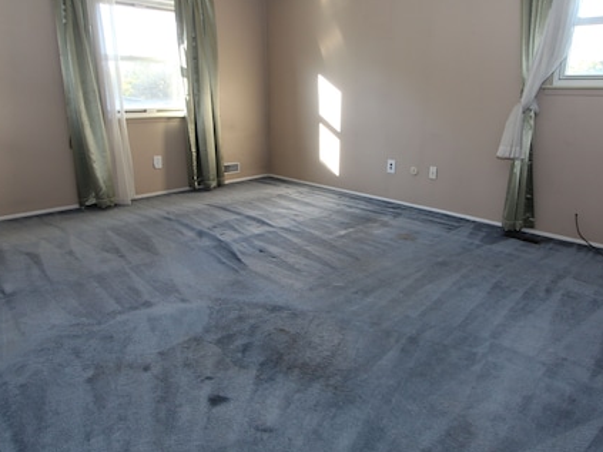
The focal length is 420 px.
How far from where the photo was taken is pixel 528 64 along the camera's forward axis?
321cm

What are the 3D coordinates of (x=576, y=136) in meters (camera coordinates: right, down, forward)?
(2.17, -0.71, 3.15)

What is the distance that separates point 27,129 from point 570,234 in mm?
4914

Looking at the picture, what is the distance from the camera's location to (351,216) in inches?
162

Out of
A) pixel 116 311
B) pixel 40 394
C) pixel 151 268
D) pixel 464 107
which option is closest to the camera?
pixel 40 394

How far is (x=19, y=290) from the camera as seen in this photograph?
106 inches

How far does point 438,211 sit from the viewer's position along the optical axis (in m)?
4.18

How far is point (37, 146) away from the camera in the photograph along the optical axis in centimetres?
409

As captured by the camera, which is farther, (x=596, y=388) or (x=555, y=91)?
(x=555, y=91)

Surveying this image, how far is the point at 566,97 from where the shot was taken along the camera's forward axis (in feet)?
10.3

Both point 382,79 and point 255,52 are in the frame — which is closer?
point 382,79

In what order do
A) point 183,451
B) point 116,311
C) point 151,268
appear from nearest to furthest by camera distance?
point 183,451, point 116,311, point 151,268

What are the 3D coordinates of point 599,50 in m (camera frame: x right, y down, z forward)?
(2.24, -1.32, 2.96)

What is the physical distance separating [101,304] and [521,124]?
329 cm

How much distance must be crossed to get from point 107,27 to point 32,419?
3.77m

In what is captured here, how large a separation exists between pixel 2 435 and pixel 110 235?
2.20 metres

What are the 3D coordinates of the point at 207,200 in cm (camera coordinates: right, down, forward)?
(-105, -30, 476)

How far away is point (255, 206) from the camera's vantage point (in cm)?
452

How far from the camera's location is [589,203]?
3198 mm

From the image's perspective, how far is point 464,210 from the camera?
3979 mm

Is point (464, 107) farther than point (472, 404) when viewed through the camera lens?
Yes

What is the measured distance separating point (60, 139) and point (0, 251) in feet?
4.49

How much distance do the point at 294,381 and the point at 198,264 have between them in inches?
56.8
